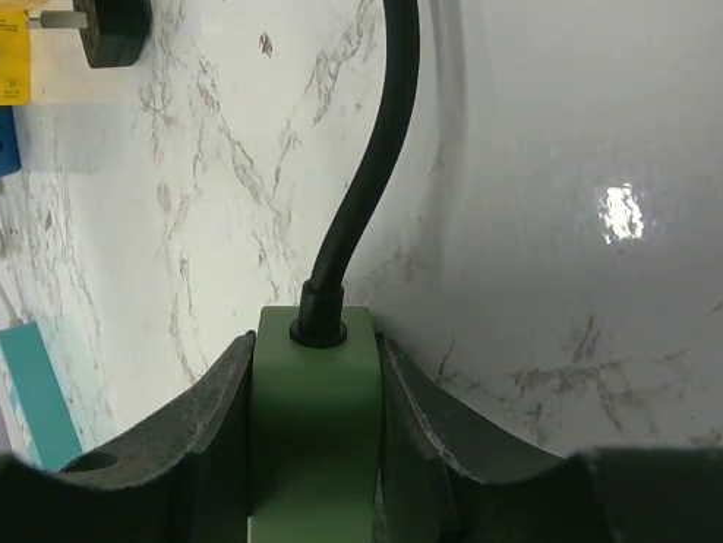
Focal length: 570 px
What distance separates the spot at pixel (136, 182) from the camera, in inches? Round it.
10 in
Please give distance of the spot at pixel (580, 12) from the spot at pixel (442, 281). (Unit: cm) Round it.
6 cm
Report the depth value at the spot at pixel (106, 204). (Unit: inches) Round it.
11 in
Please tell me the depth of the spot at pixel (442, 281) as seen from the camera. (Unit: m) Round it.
0.14 m
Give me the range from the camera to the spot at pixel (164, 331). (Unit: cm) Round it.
27 cm
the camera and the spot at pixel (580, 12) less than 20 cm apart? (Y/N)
Y
